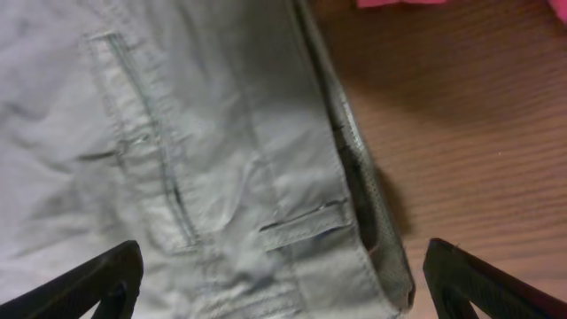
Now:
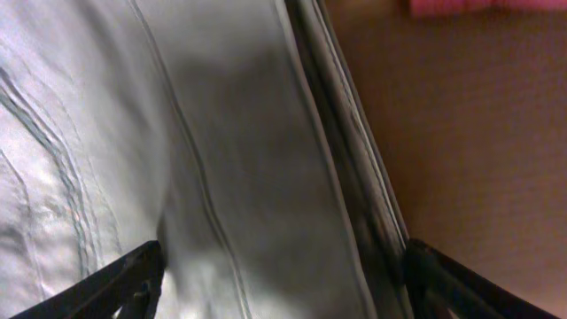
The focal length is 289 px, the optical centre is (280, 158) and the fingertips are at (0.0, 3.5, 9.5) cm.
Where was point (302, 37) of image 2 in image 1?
[301, 25]
